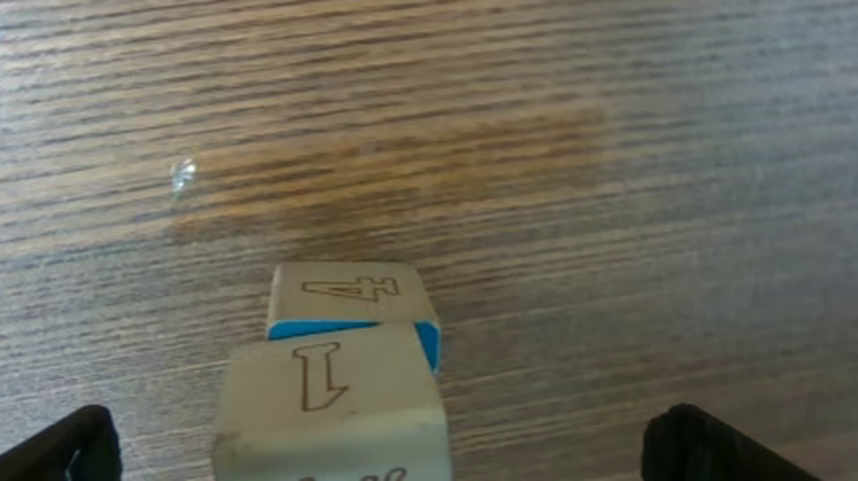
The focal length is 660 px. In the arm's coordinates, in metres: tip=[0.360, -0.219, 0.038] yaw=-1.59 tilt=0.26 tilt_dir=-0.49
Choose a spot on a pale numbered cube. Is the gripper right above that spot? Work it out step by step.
Pale numbered cube: at (333, 445)
Where the gripper would land: (389, 440)
Offset right in the image ≈ -0.009 m
Offset up in the image ≈ 0.006 m
Image right, in the arm's axes = (cos(yaw), sin(yaw)) = (cos(-1.59), sin(-1.59)) = (-0.019, -1.000)
Image up, in the arm's axes = (-sin(yaw), cos(yaw)) = (1.000, -0.019)
Move = offset right × image right + offset up × image up = -0.009 × (-0.019, -1.000) + 0.006 × (1.000, -0.019) = (0.006, 0.009) m
New position = tip + move = (0.360, -0.219) + (0.006, 0.009) = (0.366, -0.210) m
Distance to move = √(0.006² + 0.009²) = 0.011 m
Lined up (within 0.02 m)? 0.011 < 0.02, so yes
